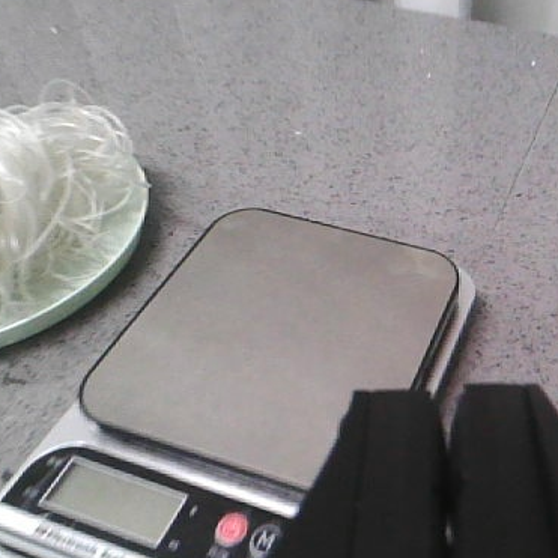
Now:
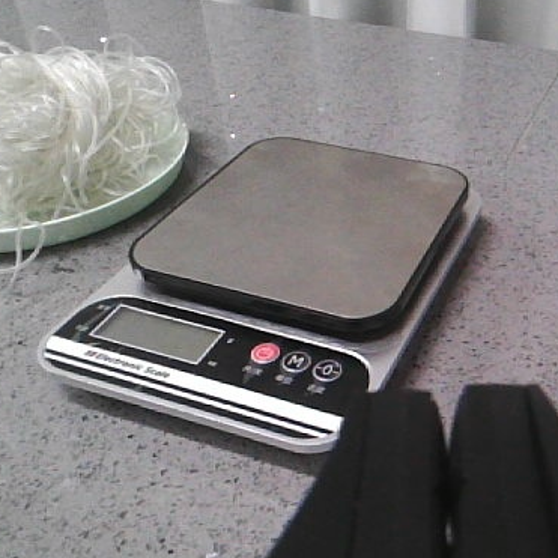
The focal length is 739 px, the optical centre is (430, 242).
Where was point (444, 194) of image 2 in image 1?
[432, 296]
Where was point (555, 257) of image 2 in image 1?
[555, 352]
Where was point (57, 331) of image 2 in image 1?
[5, 497]
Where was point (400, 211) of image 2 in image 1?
[383, 322]
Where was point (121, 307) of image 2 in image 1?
[73, 461]
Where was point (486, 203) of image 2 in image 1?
[480, 274]
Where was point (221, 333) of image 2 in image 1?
[184, 498]
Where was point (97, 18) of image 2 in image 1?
out of view
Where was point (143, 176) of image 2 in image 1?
[96, 254]
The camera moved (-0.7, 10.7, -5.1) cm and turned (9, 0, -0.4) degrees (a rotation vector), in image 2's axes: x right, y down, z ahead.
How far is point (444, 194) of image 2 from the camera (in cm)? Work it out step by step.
In image 1: (432, 296)
Lens distortion: small
With the camera's turn undone = (432, 296) rotated by (-9, 0, 0.4) degrees = (431, 415)
Shift in y = 415 - 194 = 221 px
Pixels from centre = 415 - 242 = 173 px
Depth = (focal length * move down - pixels from centre * move ahead) / shift = (739 * 10.7 - 173 * (-5.1)) / 221 = (7907.3 - (-882.3)) / 221 = 8789.6 / 221 = 39.8 cm
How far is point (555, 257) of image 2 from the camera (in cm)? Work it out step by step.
In image 1: (555, 352)
Lens distortion: small
With the camera's turn undone = (555, 352) rotated by (-9, 0, 0.4) degrees = (558, 475)
Shift in y = 475 - 257 = 218 px
Pixels from centre = 475 - 242 = 233 px
Depth = (focal length * move down - pixels from centre * move ahead) / shift = (739 * 10.7 - 233 * (-5.1)) / 218 = (7907.3 - (-1188.3)) / 218 = 9095.6 / 218 = 41.7 cm
